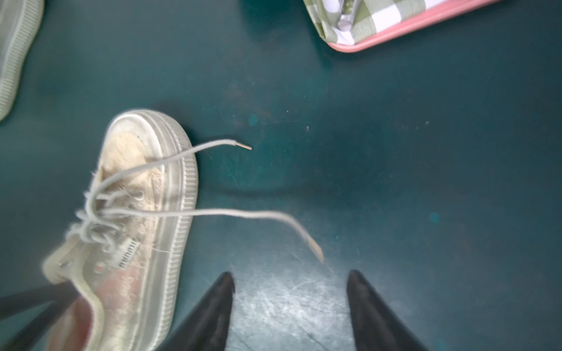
The lateral move that lines the hand up with the shoe located at (120, 254) is 16.1 centimetres to the left.
Moving straight along its axis, the tool tip reaches the level of the shoe located at (120, 254) after 7.2 centimetres.
